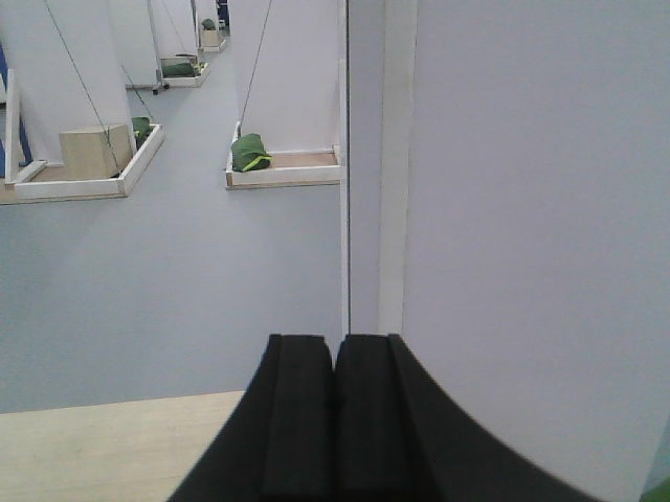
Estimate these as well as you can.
So how far away from us is pixel <264, 436> in this picture?
(A) 33 cm
(B) 16 cm
(C) 8 cm
C
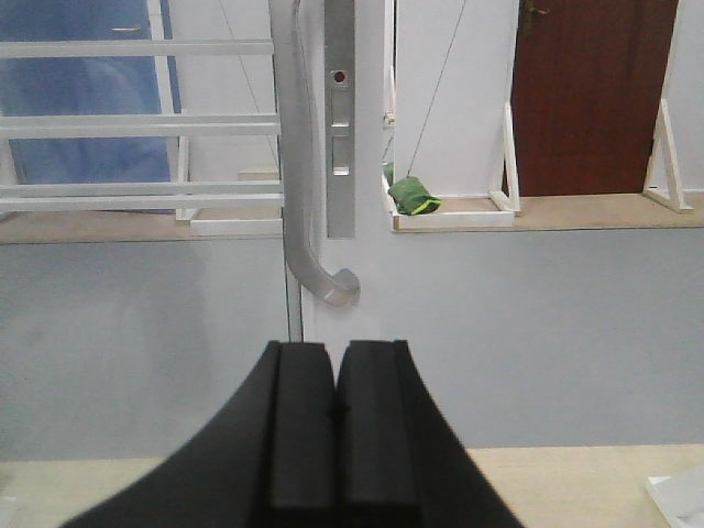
So how far away from us is pixel <267, 249> in this picture?
(A) 53 cm
(B) 34 cm
A
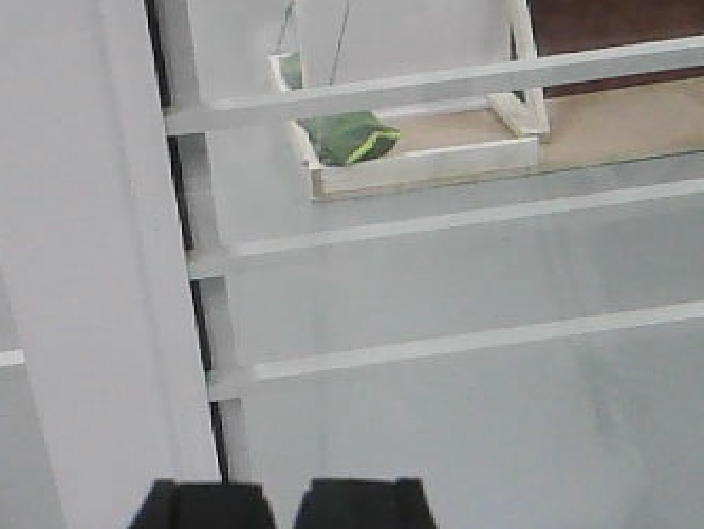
So how far away from us is pixel <345, 96> in this picture?
(A) 22 cm
(B) 44 cm
B
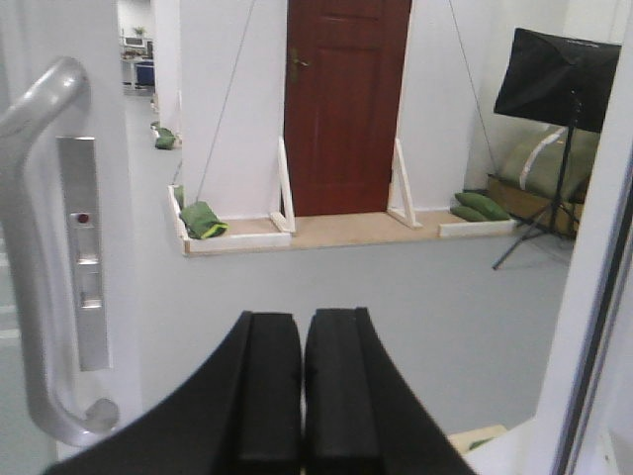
So how far away from us is pixel <498, 288> in this picture?
(A) 260 cm
(B) 120 cm
A
